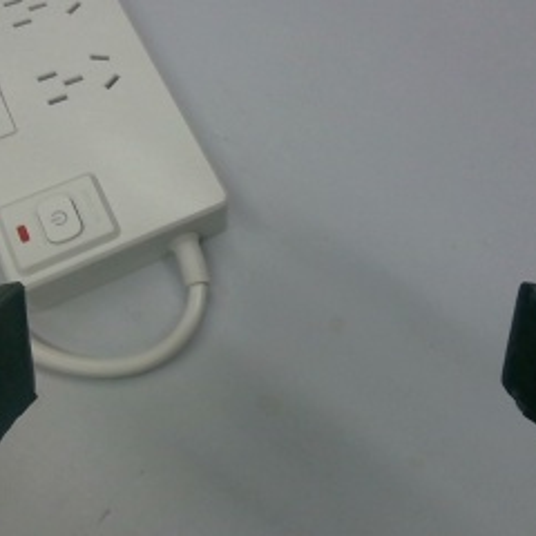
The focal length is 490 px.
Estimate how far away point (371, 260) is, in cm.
20.5
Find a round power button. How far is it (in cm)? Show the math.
Location: (59, 222)
Edge pixels: (42, 226), (77, 211)
Size in pixels = √((77 - 42)² + (226 - 211)²) = 38 px
Physical size ≈ 1.3 cm
Distance = focal length · physical size / size in pixels = 490 · 1.3 / 38 = 16.8 cm
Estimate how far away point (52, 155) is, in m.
0.185
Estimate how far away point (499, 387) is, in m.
0.190
